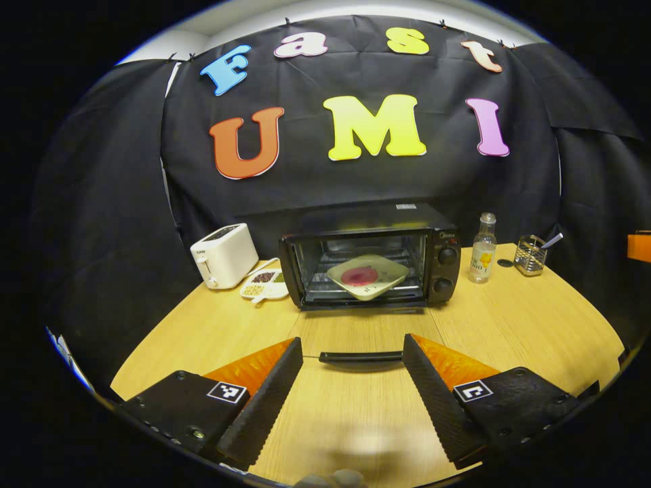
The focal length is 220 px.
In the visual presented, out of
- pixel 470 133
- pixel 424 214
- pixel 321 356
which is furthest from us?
pixel 470 133

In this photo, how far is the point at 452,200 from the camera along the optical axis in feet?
2.147

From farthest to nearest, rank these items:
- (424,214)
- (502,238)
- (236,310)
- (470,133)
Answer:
(502,238)
(470,133)
(236,310)
(424,214)

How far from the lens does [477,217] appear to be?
2.150 feet

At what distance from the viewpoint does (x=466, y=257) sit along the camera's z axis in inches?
21.34

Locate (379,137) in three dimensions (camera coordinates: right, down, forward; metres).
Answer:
(0.172, -0.416, 0.644)

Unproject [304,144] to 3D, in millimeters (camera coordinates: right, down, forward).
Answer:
(-81, -389, 672)

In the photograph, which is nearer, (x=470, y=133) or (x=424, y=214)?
(x=424, y=214)

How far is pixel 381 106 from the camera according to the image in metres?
0.604

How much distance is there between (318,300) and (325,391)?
8.55 inches

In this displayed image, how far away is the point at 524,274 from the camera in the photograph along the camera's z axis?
1.245ft

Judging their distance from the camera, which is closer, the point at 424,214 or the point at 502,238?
the point at 424,214

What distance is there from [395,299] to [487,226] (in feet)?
0.901

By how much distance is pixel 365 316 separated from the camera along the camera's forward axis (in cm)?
40.3

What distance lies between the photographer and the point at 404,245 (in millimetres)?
545

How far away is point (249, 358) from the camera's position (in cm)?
10.8

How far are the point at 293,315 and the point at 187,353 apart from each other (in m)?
0.272

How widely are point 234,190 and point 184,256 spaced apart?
0.379 m

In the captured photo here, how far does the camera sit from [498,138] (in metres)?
0.522

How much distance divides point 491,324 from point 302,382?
349 millimetres

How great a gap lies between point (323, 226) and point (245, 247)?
36.1 cm

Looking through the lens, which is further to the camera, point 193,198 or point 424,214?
point 193,198

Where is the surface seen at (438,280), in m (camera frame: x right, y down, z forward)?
(0.204, 0.075, 0.351)
